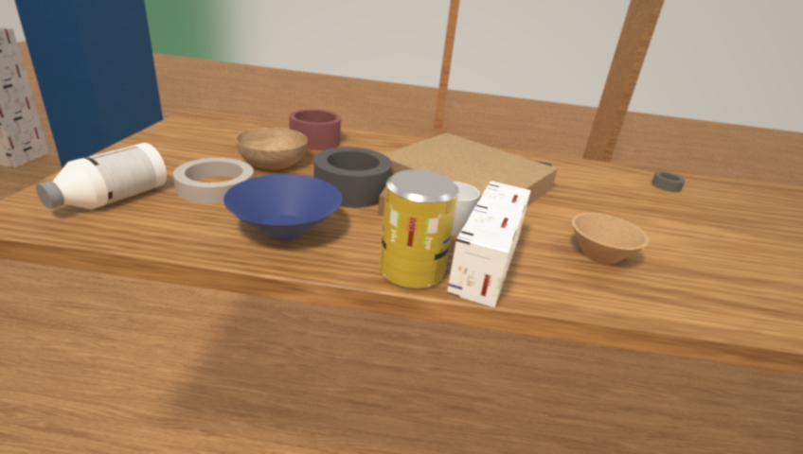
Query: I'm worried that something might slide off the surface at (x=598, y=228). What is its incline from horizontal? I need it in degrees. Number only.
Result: 57
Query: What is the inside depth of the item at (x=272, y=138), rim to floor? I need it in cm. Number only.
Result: 3.9
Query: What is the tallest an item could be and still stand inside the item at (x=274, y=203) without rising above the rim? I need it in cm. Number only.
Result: 4.0
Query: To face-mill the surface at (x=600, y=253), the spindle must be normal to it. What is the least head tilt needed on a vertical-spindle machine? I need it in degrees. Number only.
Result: 57
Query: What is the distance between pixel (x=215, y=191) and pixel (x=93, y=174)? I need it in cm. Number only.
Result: 13.5
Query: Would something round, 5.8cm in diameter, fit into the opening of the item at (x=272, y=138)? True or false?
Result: true
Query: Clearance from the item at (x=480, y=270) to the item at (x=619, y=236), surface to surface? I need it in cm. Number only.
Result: 5.9
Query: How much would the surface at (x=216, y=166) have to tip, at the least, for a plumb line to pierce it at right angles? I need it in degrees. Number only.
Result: 89
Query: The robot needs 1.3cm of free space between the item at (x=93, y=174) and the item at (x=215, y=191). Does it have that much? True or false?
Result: false
